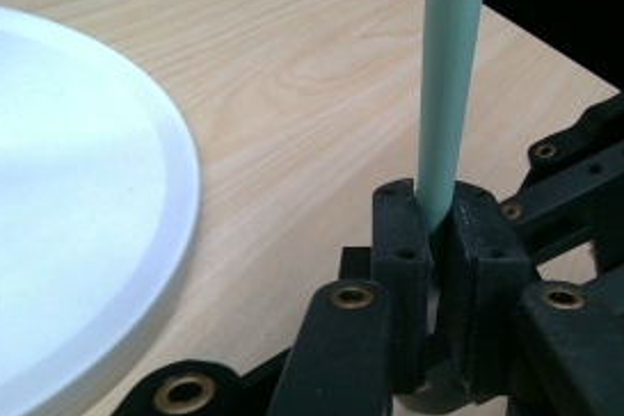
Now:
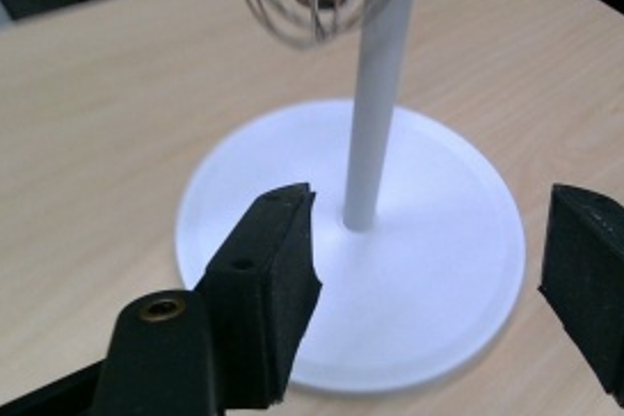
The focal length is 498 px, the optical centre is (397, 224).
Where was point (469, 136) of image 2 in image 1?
[146, 57]
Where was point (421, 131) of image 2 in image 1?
[49, 43]
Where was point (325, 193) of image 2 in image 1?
out of view
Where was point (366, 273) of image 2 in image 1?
out of view
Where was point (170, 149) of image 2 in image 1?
out of view
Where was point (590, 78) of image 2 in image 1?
[338, 0]
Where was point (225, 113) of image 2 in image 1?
out of view
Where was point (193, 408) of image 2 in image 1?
on the gripper
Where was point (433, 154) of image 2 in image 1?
[62, 75]
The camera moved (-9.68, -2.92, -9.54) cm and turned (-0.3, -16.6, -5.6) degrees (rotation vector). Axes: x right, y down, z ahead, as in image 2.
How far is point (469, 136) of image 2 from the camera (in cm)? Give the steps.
In image 1: (146, 57)
Lens distortion: small
Corrected for the turn = (146, 57) rotated by (0.3, 16.6, 5.6) degrees = (323, 54)
Parallax in x = 323 - 469 = -146 px
Pixels from centre = 323 - 397 = -74 px
Depth = (focal length * move right - pixels from centre * move ahead) / parallax = (498 * (-9.68) - (-74) * (-9.54)) / (-146) = (-4820.64 - 705.96) / (-146) = -5526.6 / (-146) = 37.9 cm
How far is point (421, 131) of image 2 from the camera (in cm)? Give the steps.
In image 1: (49, 43)
Lens distortion: small
Corrected for the turn = (49, 43) rotated by (0.3, 16.6, 5.6) degrees = (247, 42)
Parallax in x = 247 - 421 = -174 px
Pixels from centre = 247 - 397 = -150 px
Depth = (focal length * move right - pixels from centre * move ahead) / parallax = (498 * (-9.68) - (-150) * (-9.54)) / (-174) = (-4820.64 - 1431) / (-174) = -6251.64 / (-174) = 35.9 cm
